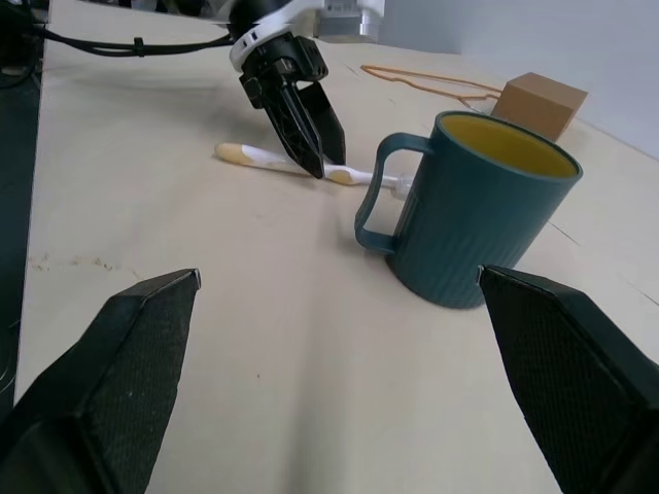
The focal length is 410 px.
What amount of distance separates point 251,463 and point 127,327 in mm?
114

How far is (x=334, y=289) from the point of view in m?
0.24

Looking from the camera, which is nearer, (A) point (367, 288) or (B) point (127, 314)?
(B) point (127, 314)

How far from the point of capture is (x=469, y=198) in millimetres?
200

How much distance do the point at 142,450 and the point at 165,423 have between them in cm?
1.1

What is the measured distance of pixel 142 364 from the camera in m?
0.07

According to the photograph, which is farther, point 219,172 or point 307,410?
point 219,172

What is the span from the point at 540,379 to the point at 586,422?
12mm

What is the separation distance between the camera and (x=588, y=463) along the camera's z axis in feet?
0.21

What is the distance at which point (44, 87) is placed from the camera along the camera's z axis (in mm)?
357

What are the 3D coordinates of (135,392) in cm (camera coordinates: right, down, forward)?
(-3.1, 2.4, 6.7)

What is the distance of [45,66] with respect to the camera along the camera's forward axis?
0.39 m

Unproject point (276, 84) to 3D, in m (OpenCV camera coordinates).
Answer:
(-0.035, -0.118, 0.295)

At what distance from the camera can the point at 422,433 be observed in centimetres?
17.9

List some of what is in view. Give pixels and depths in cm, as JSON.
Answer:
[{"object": "mug", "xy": [485, 211], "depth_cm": 20.0}]

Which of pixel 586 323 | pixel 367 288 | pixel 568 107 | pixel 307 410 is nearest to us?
pixel 586 323

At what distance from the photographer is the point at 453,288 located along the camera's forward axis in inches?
9.19

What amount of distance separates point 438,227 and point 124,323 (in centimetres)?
17.9
